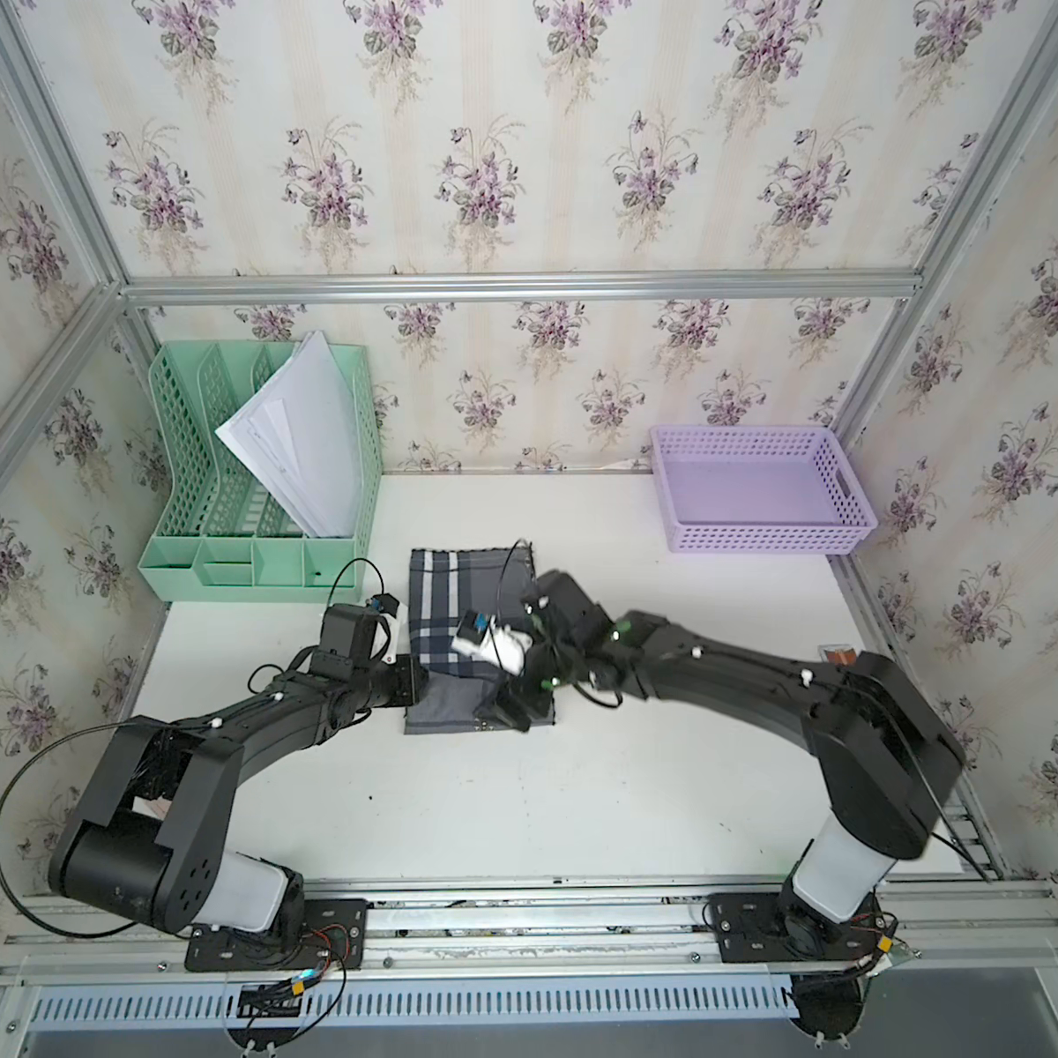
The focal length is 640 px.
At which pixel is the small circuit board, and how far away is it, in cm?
(282, 998), 72.0 cm
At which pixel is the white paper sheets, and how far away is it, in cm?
(302, 428), 96.3 cm
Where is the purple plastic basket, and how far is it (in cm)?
(724, 488), 123.3 cm
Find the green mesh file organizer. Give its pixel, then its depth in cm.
(232, 533), 112.3 cm
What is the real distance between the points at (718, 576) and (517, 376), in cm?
48.3
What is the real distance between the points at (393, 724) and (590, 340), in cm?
68.0
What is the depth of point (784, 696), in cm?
50.3
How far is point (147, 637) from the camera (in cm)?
105.5
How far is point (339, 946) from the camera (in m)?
0.734
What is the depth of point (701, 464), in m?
1.256
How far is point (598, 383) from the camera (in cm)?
114.1
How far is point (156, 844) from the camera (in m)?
0.435
